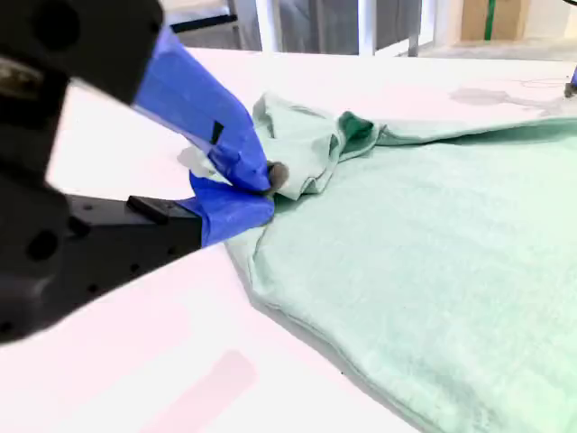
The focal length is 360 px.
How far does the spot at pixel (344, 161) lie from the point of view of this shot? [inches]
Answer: 6.0 in
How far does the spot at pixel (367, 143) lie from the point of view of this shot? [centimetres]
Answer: 15.5 cm
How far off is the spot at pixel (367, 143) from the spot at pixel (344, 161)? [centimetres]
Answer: 1.3 cm
